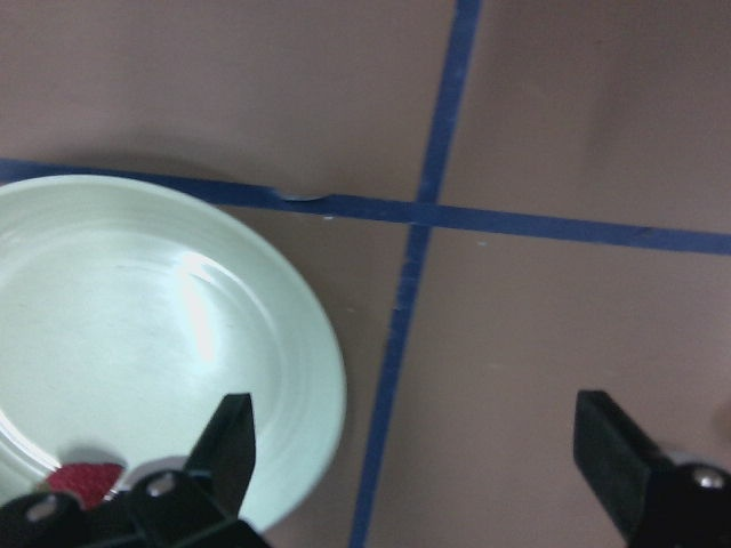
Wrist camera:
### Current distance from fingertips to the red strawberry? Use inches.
My estimate: 7.1 inches.

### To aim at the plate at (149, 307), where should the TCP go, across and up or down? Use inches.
About 4.4 inches left and 0.3 inches up.

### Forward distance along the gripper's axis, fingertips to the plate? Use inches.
The plate is 2.9 inches ahead.

